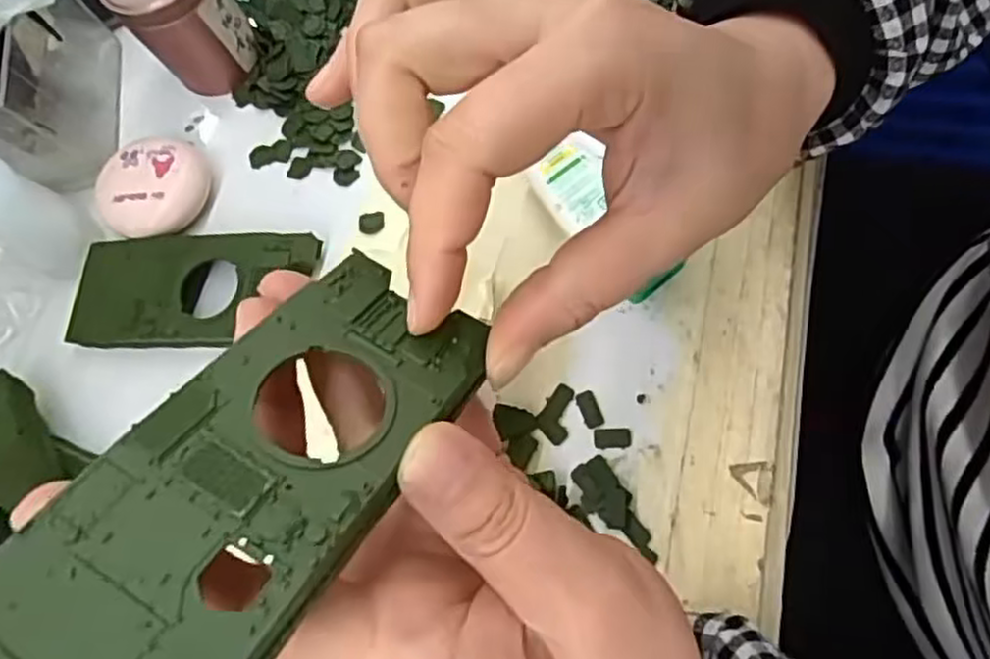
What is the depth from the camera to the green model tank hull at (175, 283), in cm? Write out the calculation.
Opposite edges: (81, 273), (314, 273)
Real size across the line of sight ≈ 9.8 cm
Apparent size = 314 − 81 = 233 px
Focal length ≈ 720 px
Distance from the camera = focal length × real size ÷ apparent size = 720 × 9.8 ÷ 233 = 30.3 cm
